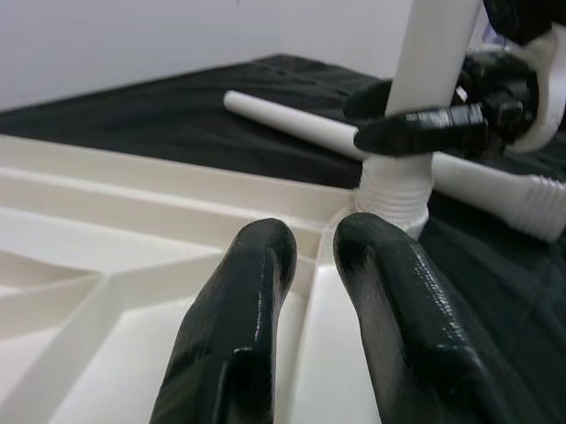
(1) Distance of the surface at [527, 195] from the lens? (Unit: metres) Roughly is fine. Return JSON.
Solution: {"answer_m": 0.29}
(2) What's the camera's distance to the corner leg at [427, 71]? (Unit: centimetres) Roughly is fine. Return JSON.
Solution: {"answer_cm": 21}
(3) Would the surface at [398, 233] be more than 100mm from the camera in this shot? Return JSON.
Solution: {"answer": false}
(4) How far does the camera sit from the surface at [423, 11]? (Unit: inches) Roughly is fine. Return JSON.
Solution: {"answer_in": 8}
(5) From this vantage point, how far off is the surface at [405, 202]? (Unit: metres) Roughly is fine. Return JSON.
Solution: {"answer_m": 0.26}
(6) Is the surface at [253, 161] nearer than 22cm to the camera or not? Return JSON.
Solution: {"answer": false}
